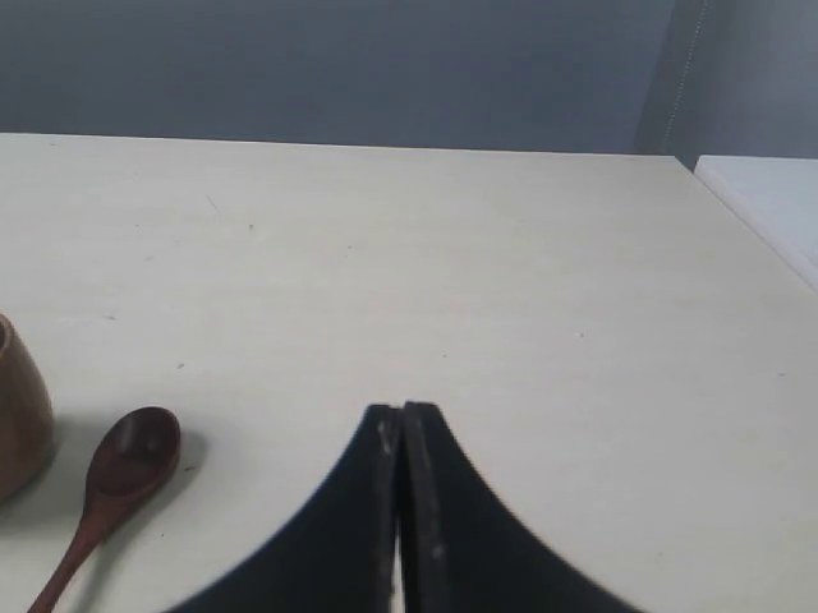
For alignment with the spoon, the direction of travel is left.
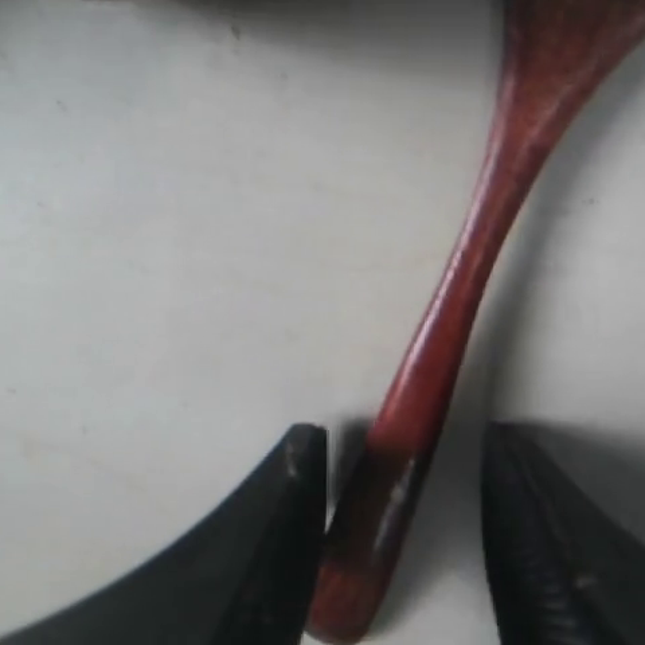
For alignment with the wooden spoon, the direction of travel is right.
